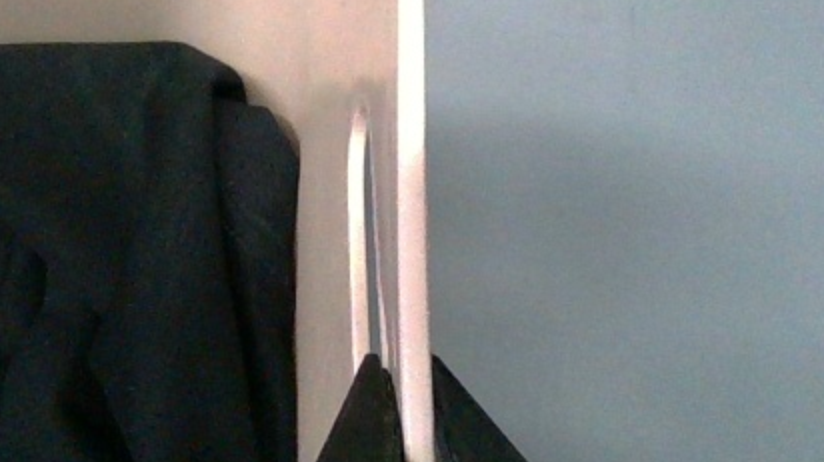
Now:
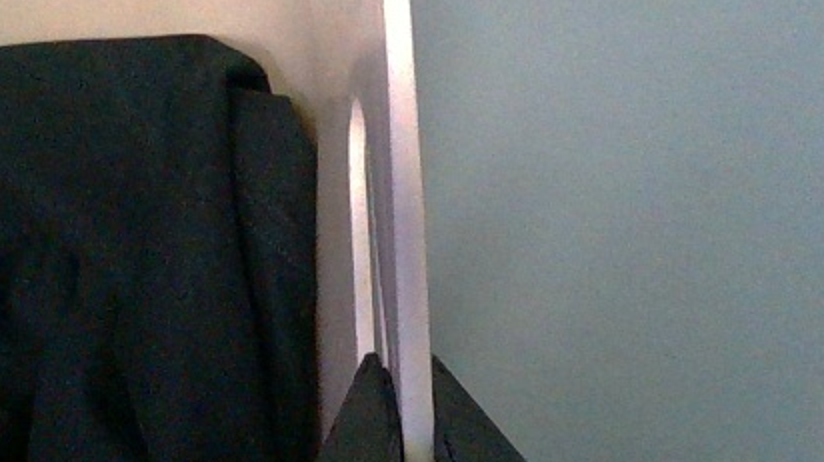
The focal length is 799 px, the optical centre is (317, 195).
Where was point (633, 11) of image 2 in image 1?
[554, 153]
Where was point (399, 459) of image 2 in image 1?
on the gripper
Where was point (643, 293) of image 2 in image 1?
[551, 407]
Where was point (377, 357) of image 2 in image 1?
on the gripper
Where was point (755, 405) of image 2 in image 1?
out of view
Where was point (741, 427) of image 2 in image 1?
out of view
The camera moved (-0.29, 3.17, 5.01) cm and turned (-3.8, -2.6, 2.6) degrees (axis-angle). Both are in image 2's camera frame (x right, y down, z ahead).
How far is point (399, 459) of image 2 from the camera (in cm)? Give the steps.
Same point in image 1: it moves with the camera, so can't triangulate
Estimated depth ≈ 8.0 cm
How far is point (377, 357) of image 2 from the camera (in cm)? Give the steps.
Same point in image 1: it moves with the camera, so can't triangulate
Estimated depth ≈ 9.7 cm
